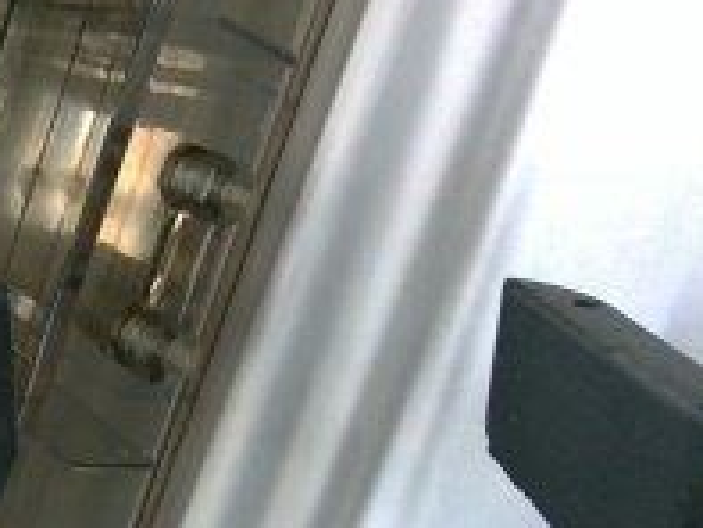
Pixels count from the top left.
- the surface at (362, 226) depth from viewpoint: 16.5 cm
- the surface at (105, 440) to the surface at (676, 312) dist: 10.6 cm
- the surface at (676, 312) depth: 13.0 cm
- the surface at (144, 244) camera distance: 14.9 cm
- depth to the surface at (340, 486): 15.7 cm
